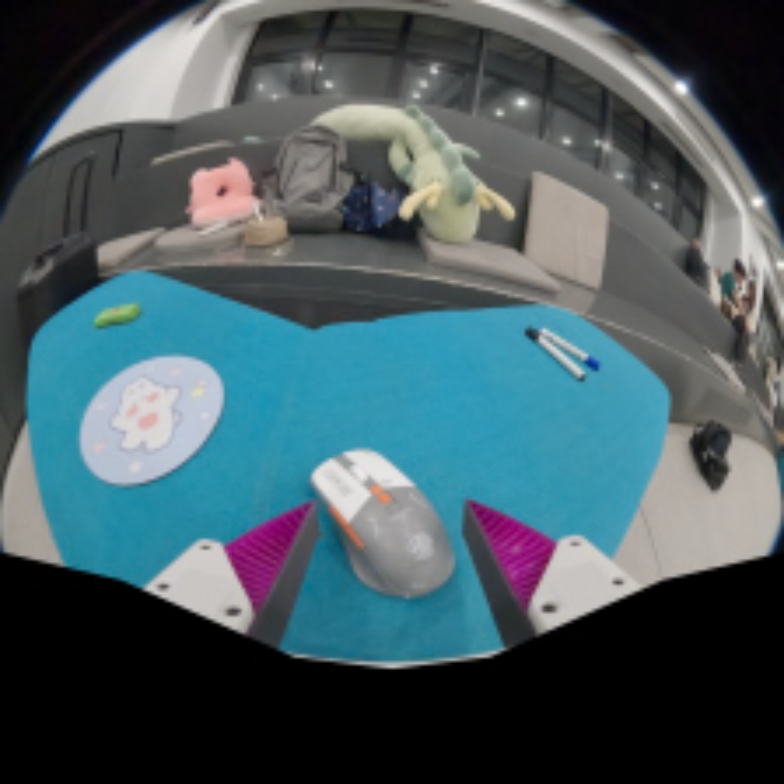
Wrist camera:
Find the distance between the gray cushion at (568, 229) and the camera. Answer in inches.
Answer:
42.5 inches
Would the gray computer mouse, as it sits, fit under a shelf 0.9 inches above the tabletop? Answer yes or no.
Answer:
no
